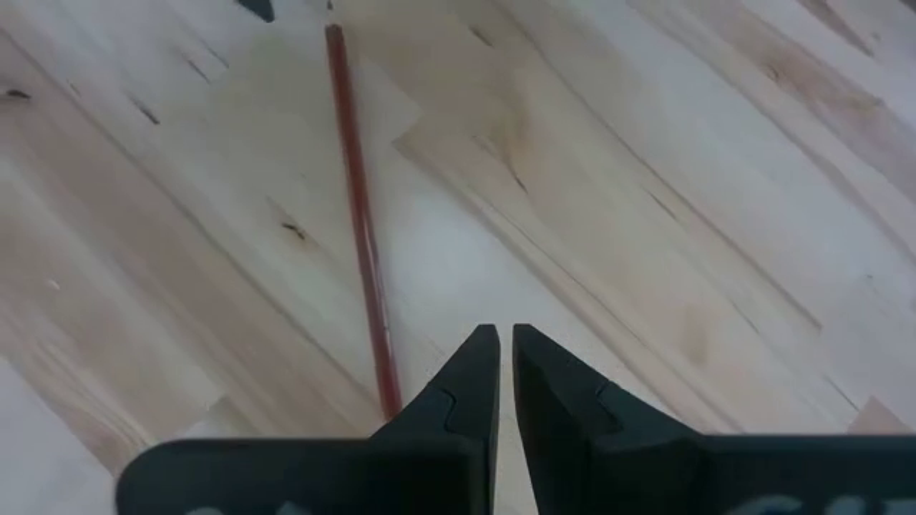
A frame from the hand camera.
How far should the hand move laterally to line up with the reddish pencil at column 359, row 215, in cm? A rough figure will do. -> Just about 5 centimetres left.
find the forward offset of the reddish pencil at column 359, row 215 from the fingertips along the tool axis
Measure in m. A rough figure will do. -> I'd say 0.08 metres.
